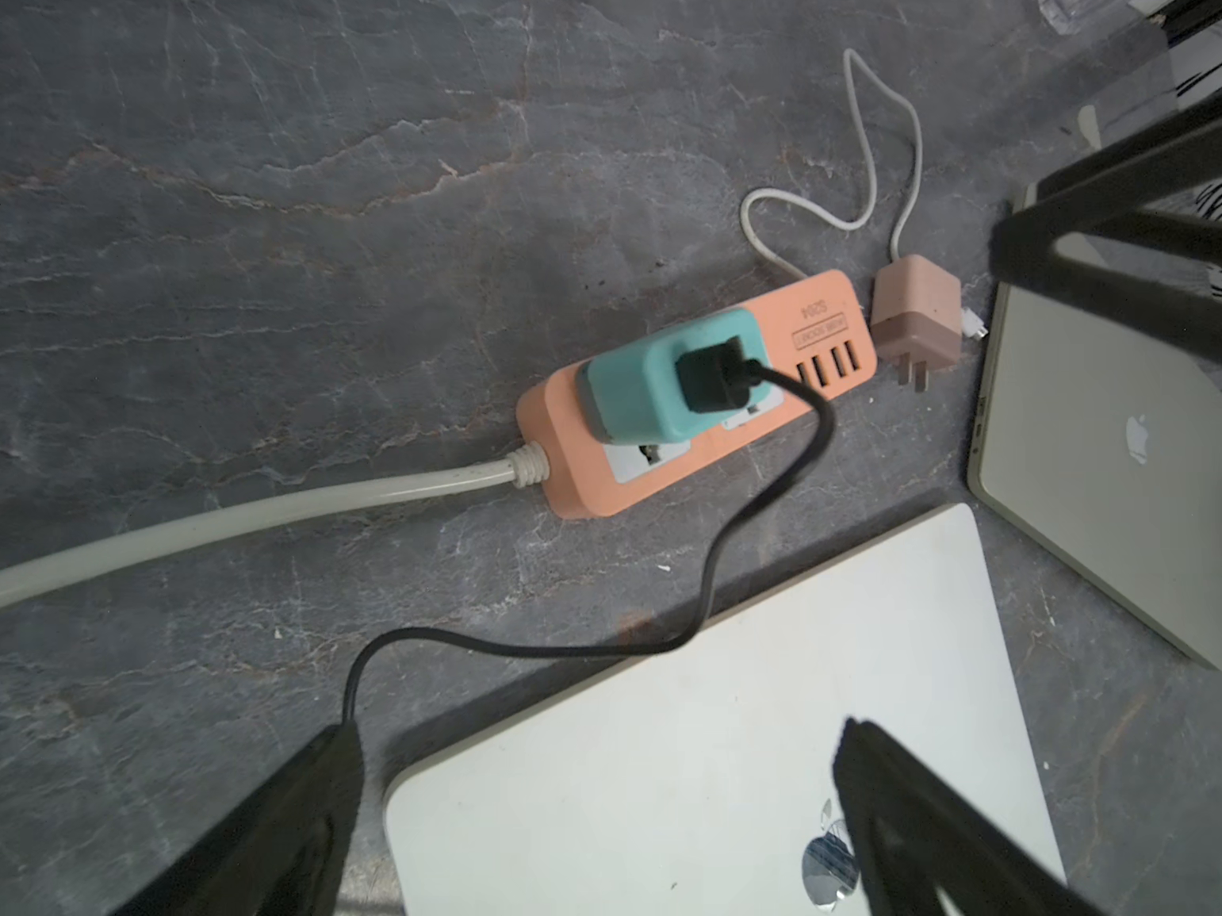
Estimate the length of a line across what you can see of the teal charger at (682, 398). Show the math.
True span: about 2.8 cm
Edges: (656, 333), (697, 435)
Apparent span = sqrt((697 - 656)^2 + (435 - 333)^2) = 110 px
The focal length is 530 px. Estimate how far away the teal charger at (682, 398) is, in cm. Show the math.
Depth = focal length * true span / apparent span = 530 * 2.8 / 110 = 13.5 cm
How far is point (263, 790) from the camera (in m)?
0.075
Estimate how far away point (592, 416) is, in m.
0.173
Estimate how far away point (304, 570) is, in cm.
16.4
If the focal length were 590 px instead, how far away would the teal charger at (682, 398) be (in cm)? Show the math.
Depth = focal length * true span / apparent span = 590 * 2.8 / 110 = 15.0 cm
